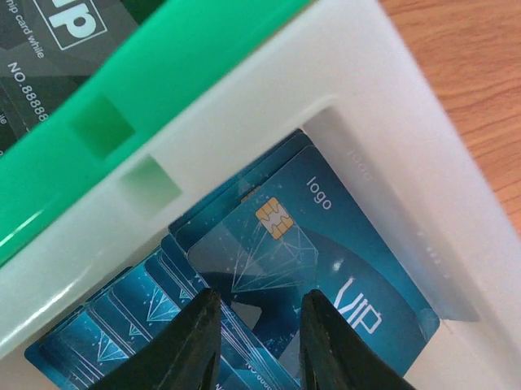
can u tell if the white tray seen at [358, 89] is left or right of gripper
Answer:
Right, judging by the image.
